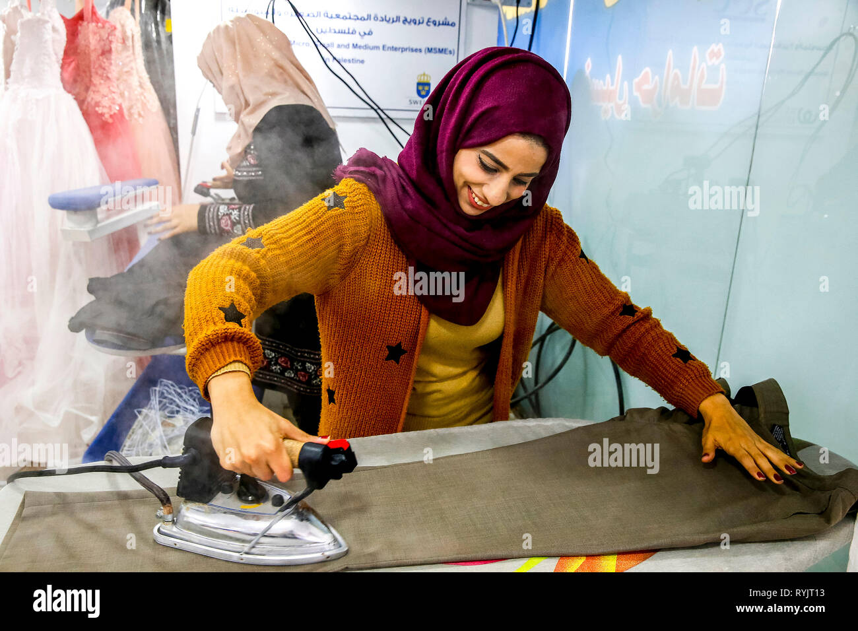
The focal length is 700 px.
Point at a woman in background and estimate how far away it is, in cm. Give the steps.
Location: (264, 194)
Edges: (254, 379), (274, 26)
Size in the image = √((274 - 254)² + (379 - 26)²) = 354 px
True size ≈ 85.0 cm
Depth = focal length · true size / size in the image = 700 · 85.0 / 354 = 168.1 cm
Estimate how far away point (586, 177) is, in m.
2.179
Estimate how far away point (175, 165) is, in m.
1.660
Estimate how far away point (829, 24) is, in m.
1.478
